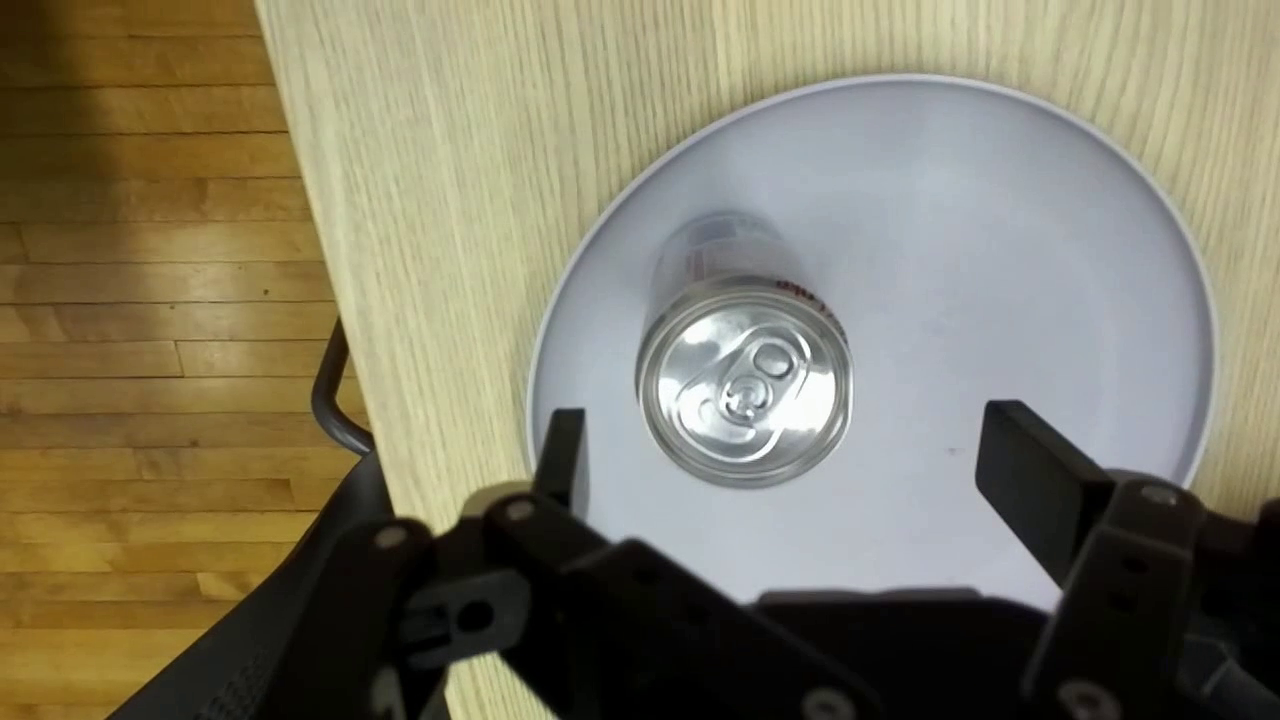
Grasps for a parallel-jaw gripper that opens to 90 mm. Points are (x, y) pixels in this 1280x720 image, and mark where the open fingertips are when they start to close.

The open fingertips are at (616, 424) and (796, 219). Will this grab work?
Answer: Yes

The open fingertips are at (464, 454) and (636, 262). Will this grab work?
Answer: No

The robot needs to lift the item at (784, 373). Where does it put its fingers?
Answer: [[610, 403], [860, 304]]

